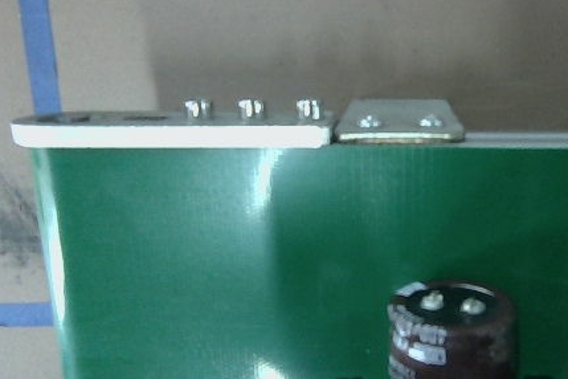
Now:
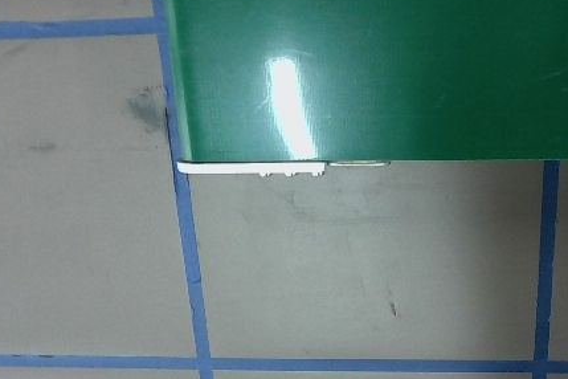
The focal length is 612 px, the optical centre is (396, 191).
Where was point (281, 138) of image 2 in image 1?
out of view
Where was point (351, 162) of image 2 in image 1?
out of view
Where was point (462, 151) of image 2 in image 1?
out of view
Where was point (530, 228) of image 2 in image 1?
out of view
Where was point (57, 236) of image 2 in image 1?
out of view
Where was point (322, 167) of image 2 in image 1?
out of view
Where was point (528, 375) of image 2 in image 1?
out of view
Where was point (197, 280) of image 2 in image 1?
out of view
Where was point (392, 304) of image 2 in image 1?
out of view
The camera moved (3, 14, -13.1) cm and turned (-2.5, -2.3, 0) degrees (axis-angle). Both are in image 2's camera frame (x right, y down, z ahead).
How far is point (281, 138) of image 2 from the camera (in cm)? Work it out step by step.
Match in image 1: out of view, so can't triangulate
Depth ≈ 32.4 cm
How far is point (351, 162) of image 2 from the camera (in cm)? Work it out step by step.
Match in image 1: out of view, so can't triangulate
Depth ≈ 32.6 cm
